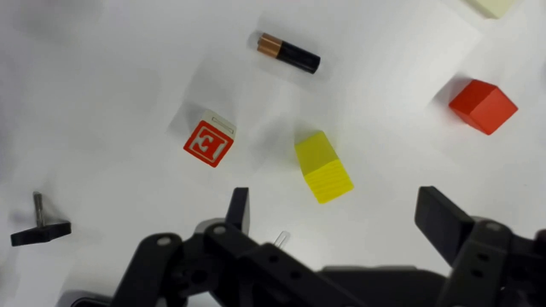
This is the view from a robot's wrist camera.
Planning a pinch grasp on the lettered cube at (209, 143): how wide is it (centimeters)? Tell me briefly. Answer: The physical width of the lettered cube at (209, 143) comes out to 2.9 centimeters.
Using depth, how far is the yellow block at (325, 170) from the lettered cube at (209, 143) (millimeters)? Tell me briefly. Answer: distance from the yellow block at (325, 170) to the lettered cube at (209, 143) is roughly 87 millimeters
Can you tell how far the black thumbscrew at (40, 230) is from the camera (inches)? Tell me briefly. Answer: Looking through the camera, the black thumbscrew at (40, 230) is about 10.4 inches away.
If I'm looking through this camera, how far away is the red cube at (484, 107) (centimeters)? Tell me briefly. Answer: The red cube at (484, 107) is at a depth of 23.5 centimeters.
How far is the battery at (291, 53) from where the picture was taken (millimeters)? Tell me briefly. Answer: The distance from the camera to the battery at (291, 53) is 226 millimeters.
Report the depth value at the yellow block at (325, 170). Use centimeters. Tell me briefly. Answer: The yellow block at (325, 170) sits 21.2 centimeters from the camera.
